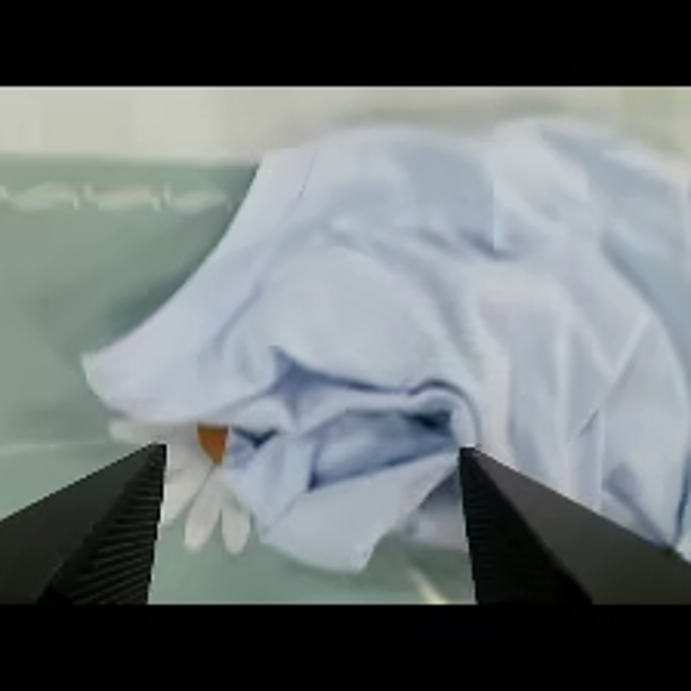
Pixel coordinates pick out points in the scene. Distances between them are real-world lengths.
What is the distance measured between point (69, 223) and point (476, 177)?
0.675 ft

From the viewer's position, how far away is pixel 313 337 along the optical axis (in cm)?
35.7

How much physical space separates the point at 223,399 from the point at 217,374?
0.039ft

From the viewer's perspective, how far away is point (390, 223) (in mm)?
373

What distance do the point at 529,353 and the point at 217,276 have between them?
0.572 ft

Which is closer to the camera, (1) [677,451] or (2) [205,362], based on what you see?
(2) [205,362]

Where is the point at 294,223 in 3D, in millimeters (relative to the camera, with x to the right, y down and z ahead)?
(-13, -64, 356)

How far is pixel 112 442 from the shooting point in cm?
32.8

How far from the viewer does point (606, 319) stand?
0.42m

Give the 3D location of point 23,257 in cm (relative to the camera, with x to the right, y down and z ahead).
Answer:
(-12.7, -4.3, 31.5)

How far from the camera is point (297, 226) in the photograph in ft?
1.17

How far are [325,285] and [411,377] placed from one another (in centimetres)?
6.4

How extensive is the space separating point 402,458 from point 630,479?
0.15 metres

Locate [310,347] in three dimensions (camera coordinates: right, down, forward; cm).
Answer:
(-0.6, -0.5, 35.6)

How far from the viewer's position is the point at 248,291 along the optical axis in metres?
0.35

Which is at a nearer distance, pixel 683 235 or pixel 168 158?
pixel 168 158

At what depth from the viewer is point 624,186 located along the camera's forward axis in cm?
42.2

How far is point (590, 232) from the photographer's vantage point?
16.32 inches

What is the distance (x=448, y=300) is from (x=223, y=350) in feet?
0.39

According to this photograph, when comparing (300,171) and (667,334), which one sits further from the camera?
(667,334)

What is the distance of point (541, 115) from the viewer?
402 mm
